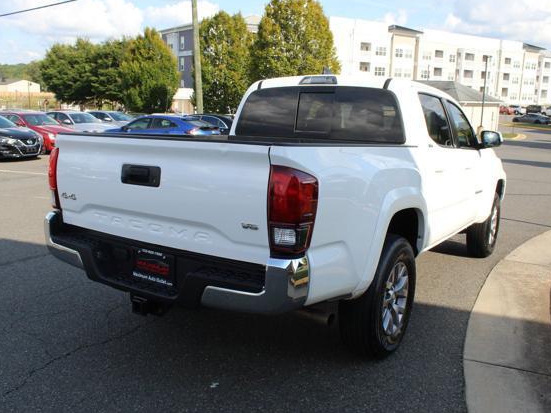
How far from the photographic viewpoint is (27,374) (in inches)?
135

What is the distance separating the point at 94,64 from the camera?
170 feet

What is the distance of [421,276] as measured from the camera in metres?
5.65

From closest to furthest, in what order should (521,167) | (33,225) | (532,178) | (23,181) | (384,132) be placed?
1. (384,132)
2. (33,225)
3. (23,181)
4. (532,178)
5. (521,167)

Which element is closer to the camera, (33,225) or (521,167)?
(33,225)

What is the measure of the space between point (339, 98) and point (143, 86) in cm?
3880

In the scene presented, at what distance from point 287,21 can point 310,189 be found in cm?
3619

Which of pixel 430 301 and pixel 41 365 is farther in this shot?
pixel 430 301

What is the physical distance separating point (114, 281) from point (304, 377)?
4.60 feet

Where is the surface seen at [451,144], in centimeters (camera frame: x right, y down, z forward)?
(163, -58, 488)

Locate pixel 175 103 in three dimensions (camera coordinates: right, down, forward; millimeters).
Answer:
(-11784, -12135, 61374)

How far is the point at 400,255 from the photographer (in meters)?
3.71

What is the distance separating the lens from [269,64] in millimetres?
36407

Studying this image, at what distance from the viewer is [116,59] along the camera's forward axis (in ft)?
168

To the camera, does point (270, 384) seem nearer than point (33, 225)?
Yes

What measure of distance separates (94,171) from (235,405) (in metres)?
1.75

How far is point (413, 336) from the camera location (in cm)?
416

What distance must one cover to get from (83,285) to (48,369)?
5.45ft

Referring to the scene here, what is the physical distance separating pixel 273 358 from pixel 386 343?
2.64 ft

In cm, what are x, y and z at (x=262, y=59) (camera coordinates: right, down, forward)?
(-92, -1040, 3696)

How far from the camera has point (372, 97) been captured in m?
4.28

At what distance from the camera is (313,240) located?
2.83 metres

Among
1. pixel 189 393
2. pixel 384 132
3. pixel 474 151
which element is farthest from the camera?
pixel 474 151
